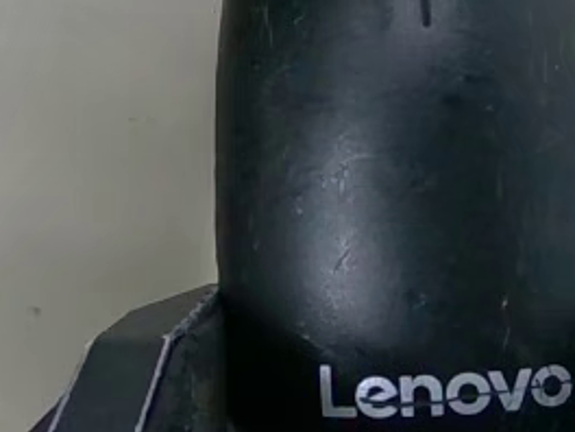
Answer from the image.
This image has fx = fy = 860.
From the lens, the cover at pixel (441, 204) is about 3.4 inches away.
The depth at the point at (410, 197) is 3.4 inches.
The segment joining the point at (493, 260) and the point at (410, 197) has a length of 0.4 inches.
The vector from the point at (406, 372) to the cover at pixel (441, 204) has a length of 0.7 inches.
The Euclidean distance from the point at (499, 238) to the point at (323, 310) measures 0.8 inches.
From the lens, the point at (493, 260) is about 3.3 inches away.
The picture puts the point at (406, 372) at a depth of 3.2 inches.
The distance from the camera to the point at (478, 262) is 3.3 inches.
